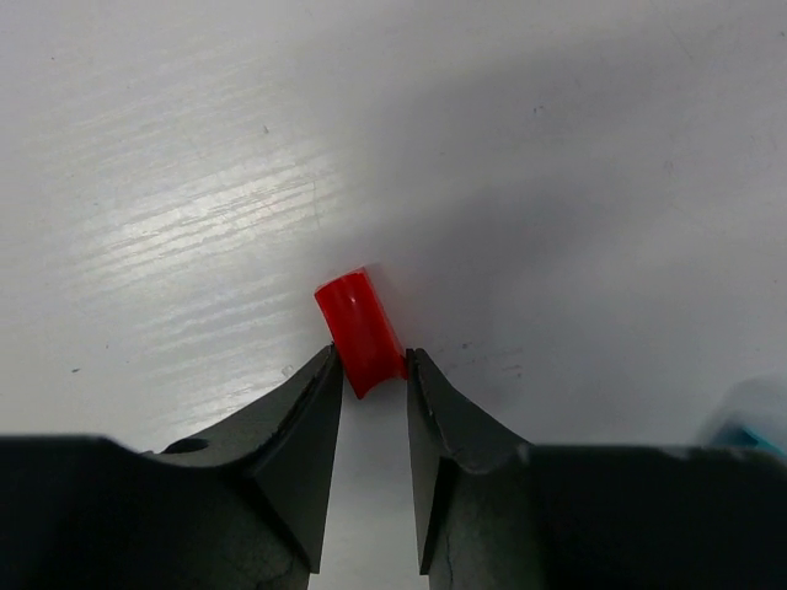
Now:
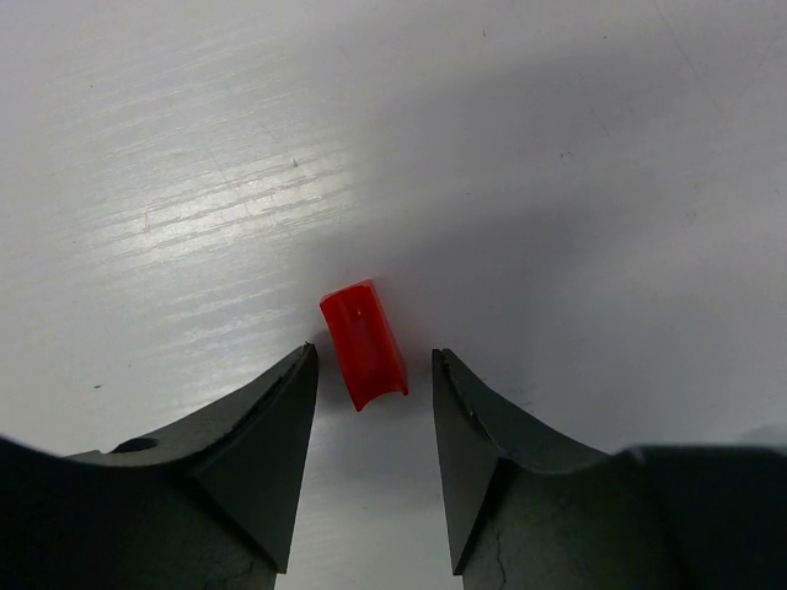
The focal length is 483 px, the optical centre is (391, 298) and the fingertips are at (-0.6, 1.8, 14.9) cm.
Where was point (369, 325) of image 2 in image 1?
[365, 312]
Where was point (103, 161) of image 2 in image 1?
[100, 165]
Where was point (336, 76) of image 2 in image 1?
[328, 75]
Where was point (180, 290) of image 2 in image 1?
[174, 285]
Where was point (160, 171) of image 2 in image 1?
[156, 174]
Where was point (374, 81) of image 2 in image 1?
[366, 78]
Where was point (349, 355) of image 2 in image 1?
[347, 343]
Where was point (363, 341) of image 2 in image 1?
[358, 326]
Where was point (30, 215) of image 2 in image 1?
[24, 219]
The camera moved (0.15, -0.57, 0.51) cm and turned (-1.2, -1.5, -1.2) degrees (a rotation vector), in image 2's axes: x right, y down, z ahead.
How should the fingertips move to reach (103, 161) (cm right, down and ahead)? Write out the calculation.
In image 1: (100, 165)
Lens distortion: small
Corrected for the turn = (100, 165) rotated by (1.2, 1.5, 1.2) degrees = (118, 150)
Parallax in x = 118 - 103 = 15 px
Pixels from centre = 118 - 391 = -273 px
Depth = (focal length * move right - pixels from centre * move ahead) / parallax = (483 * 0.15 - (-273) * 0.51) / 15 = (72.45 - (-139.23)) / 15 = 211.68 / 15 = 14.1 cm
Right of the camera = (x - centre x) * depth / focal length = (103 - 391) * 14.1 / 483 = -8.4 cm
Down from the camera = (y - centre y) * depth / focal length = (161 - 298) * 14.1 / 483 = -4.0 cm
Offset = (right, down, depth) - fingertips = (-8.4, -4.0, 14.1) - (-0.6, 1.8, 14.9) = (-7.8, -5.8, -0.8) cm
If I closed now, would that point be between the fingertips? no
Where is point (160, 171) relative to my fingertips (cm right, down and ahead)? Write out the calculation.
In image 1: (156, 174)
Lens distortion: small
Corrected for the turn = (156, 174) rotated by (1.2, 1.5, 1.2) degrees = (173, 160)
Parallax in x = 173 - 160 = 13 px
Pixels from centre = 173 - 391 = -218 px
Depth = (focal length * move right - pixels from centre * move ahead) / parallax = (483 * 0.15 - (-218) * 0.51) / 13 = (72.45 - (-111.18)) / 13 = 183.63 / 13 = 14.1 cm
Right of the camera = (x - centre x) * depth / focal length = (160 - 391) * 14.1 / 483 = -6.7 cm
Down from the camera = (y - centre y) * depth / focal length = (171 - 298) * 14.1 / 483 = -3.7 cm
Offset = (right, down, depth) - fingertips = (-6.7, -3.7, 14.1) - (-0.6, 1.8, 14.9) = (-6.1, -5.5, -0.8) cm
If I closed now, would that point be between the fingertips? no
